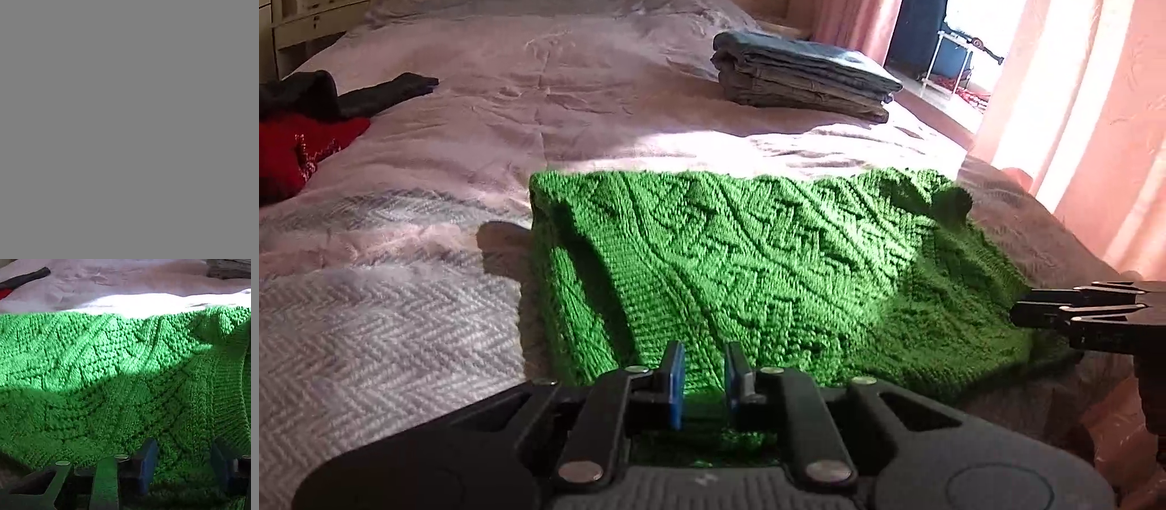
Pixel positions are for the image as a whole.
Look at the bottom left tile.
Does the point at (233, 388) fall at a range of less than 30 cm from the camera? yes
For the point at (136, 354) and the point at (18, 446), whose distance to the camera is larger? the point at (136, 354)
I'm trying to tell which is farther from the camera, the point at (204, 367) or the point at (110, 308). the point at (110, 308)
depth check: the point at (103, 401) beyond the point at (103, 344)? no
